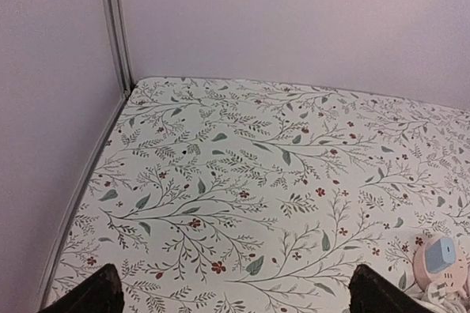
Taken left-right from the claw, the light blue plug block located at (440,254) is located 0.282m right.
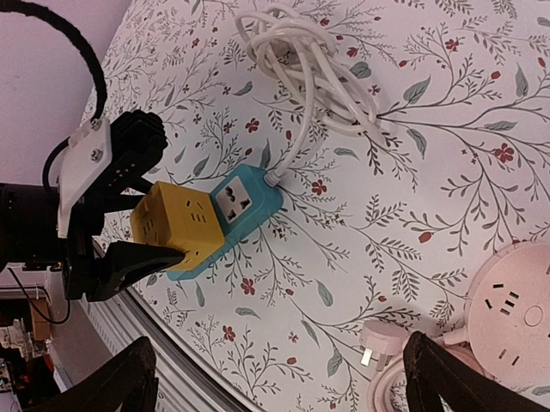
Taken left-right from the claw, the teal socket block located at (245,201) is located 0.028m left.
